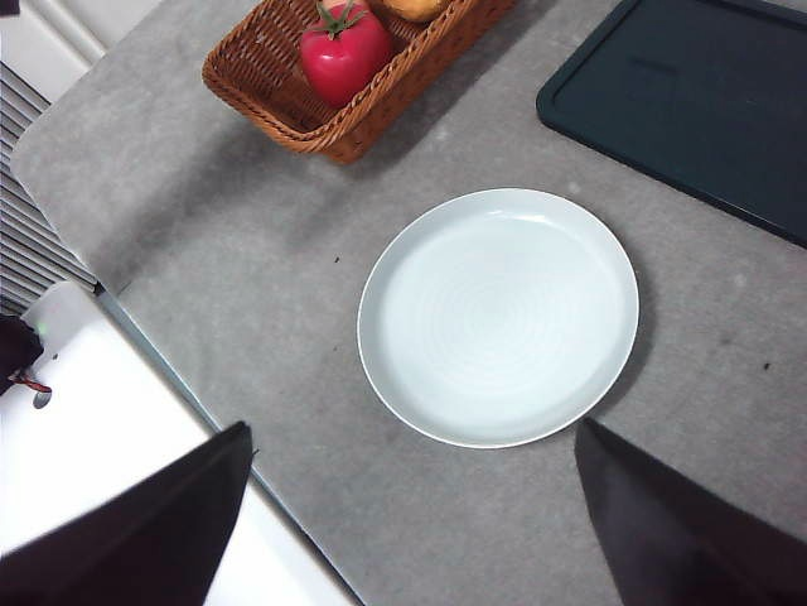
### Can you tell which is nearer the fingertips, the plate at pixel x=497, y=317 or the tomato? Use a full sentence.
From the fingertips, the nearer of the plate and the tomato is the plate.

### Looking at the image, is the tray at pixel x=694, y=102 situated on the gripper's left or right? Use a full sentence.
Compared with the jaws, the tray is off to the right.

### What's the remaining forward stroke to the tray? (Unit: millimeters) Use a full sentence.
Measured along the approach axis, the fingertips are short of the tray by 322 mm.

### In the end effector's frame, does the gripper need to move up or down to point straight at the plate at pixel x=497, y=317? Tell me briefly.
Move down.

